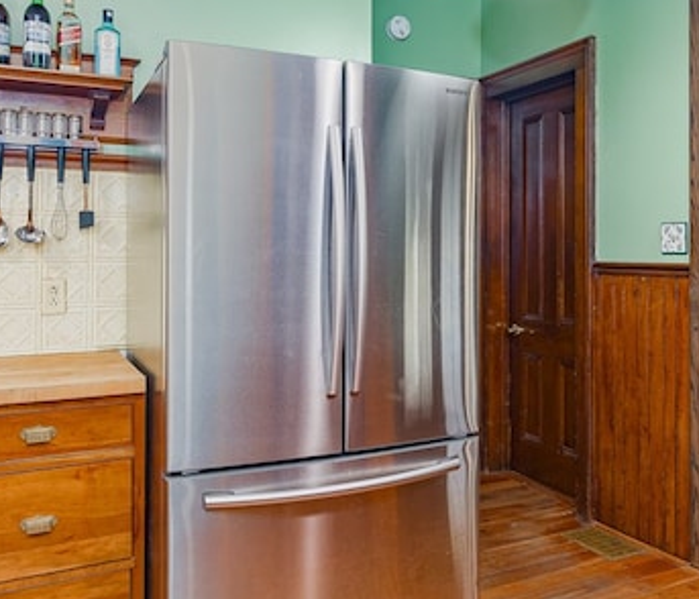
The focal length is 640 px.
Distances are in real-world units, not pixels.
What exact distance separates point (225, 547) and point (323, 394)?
47 cm

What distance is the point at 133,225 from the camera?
2.02 m

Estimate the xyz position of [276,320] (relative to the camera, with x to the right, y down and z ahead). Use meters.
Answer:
(-0.20, 0.05, 1.67)

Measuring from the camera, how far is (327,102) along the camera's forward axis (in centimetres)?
170

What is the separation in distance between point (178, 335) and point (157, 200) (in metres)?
0.38

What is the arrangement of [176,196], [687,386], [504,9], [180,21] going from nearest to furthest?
[176,196] < [180,21] < [687,386] < [504,9]

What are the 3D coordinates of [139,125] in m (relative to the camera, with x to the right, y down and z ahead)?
(-0.67, -0.56, 1.94)

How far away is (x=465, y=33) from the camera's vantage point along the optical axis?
3812 mm

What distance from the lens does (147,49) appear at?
2.22m

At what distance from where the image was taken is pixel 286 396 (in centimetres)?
170

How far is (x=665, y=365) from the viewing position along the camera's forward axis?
2961mm

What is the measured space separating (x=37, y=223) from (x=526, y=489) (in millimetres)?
2934

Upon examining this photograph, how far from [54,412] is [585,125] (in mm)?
2714

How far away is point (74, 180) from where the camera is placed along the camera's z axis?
2.11 meters

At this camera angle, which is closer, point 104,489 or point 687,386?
point 104,489

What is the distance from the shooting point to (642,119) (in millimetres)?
3014

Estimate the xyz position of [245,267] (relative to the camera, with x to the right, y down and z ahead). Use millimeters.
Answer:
(-275, -83, 1628)

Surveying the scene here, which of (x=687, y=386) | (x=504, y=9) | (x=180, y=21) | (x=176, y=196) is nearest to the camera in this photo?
(x=176, y=196)

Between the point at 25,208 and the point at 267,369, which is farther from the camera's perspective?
the point at 25,208

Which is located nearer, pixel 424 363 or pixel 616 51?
pixel 424 363

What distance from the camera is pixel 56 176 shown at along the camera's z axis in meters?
2.07

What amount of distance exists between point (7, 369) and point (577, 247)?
2662mm

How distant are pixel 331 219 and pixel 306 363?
0.39 m
